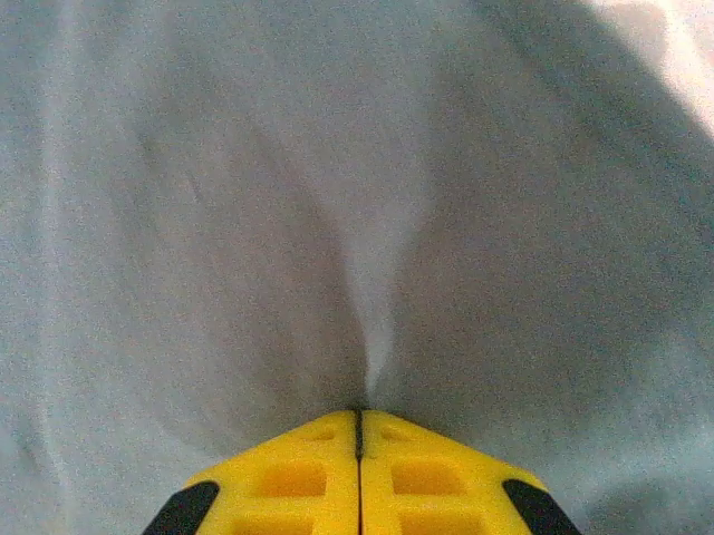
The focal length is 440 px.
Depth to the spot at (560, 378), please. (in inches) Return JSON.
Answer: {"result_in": 3.2}
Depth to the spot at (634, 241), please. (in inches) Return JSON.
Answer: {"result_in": 2.8}
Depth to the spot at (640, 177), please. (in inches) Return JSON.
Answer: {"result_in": 2.6}
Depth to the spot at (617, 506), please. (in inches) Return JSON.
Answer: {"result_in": 3.4}
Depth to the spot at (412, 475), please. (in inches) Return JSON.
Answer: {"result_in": 2.8}
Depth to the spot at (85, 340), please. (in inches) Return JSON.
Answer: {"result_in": 5.2}
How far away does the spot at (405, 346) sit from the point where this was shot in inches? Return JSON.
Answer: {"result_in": 3.6}
